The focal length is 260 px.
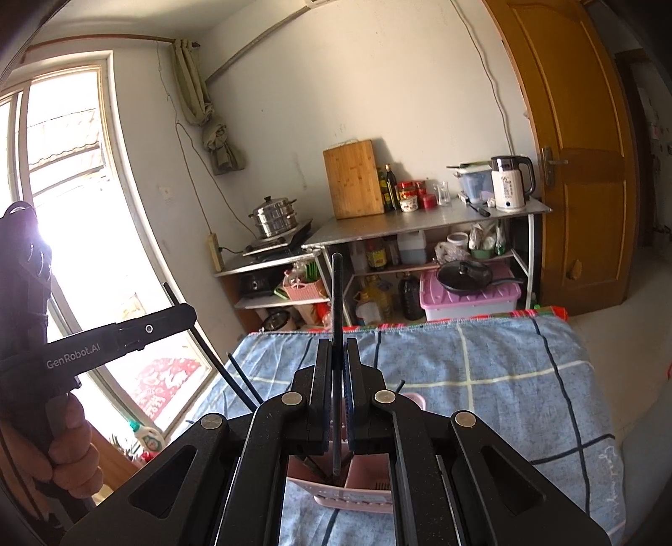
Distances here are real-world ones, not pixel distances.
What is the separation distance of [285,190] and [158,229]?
0.858m

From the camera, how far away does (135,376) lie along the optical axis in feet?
6.174

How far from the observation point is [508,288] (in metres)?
1.074

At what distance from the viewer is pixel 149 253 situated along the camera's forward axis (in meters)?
1.158

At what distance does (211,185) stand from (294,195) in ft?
1.868

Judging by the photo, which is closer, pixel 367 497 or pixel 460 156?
pixel 367 497

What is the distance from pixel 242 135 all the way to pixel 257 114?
183 mm

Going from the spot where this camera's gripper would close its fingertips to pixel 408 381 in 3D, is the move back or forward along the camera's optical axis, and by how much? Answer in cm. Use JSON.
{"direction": "forward", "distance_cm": 27.4}

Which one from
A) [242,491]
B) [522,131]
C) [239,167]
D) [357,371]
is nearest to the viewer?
[242,491]

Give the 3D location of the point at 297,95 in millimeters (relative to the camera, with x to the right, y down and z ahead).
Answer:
(-226, -1155, 1292)

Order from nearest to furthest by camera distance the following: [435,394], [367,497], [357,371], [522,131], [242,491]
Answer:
[242,491] < [357,371] < [367,497] < [435,394] < [522,131]

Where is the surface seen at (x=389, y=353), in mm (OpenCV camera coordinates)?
(104, 135, 470)

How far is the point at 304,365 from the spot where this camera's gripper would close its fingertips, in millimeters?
419

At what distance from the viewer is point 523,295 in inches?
42.06

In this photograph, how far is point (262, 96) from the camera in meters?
1.332

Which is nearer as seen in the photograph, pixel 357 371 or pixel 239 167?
pixel 357 371

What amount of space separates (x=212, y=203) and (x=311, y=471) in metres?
1.619

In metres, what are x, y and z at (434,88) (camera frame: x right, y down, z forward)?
(0.557, -1.078, 1.059)

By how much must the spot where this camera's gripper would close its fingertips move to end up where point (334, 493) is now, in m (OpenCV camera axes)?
(-0.001, 0.184, 0.074)

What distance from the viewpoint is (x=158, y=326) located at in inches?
5.32

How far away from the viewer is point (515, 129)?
1.009 meters

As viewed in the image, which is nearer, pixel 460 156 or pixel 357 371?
pixel 357 371

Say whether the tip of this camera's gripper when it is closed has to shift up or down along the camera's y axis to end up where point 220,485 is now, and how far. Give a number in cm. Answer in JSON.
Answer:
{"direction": "down", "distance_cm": 2.0}

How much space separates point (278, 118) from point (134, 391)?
2.512m

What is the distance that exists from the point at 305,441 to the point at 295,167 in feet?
5.525

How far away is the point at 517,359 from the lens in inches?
13.72

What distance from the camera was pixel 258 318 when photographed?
5.859ft
